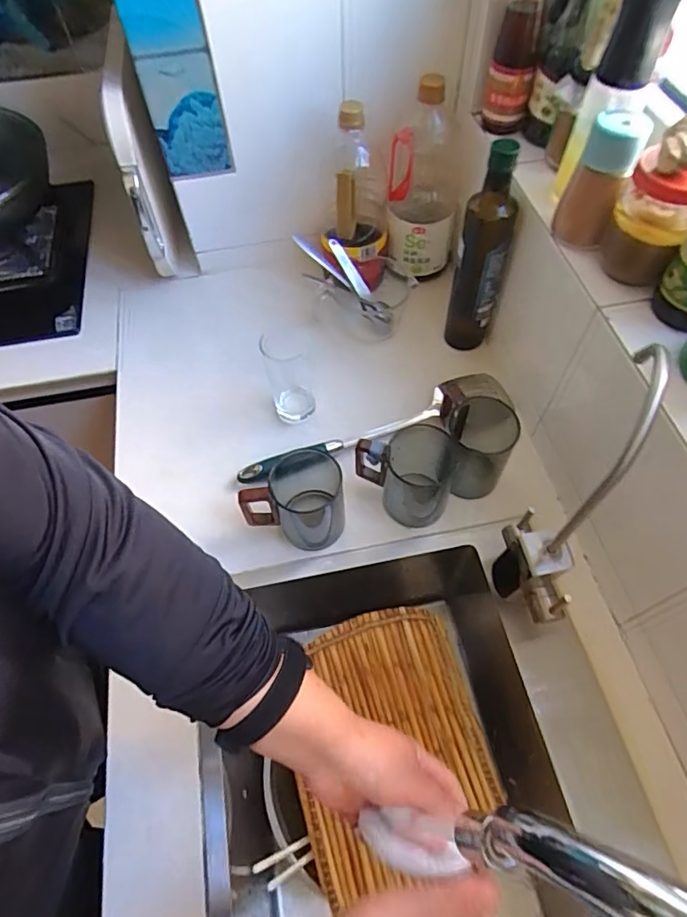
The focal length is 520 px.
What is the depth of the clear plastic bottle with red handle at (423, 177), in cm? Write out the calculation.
Edges: (423, 74), (423, 279)
Physical size ≈ 27.7 cm
Apparent size = 279 - 74 = 205 px
Distance from the camera = focal length * physical size / apparent size = 520 * 27.7 / 205 = 70.3 cm
